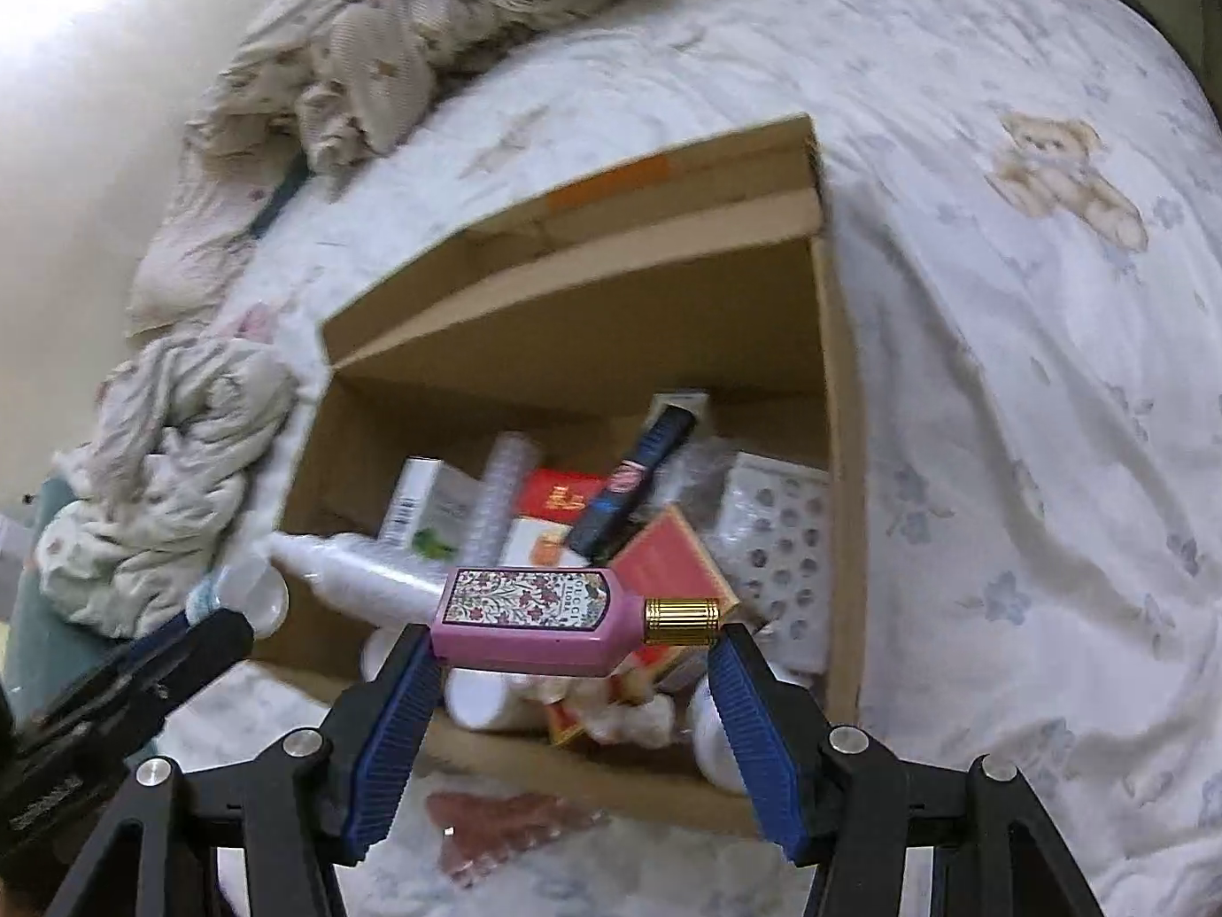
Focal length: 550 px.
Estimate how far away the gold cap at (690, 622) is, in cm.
11.9
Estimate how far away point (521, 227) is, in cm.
38.2
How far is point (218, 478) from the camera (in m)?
0.488
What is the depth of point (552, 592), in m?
0.117
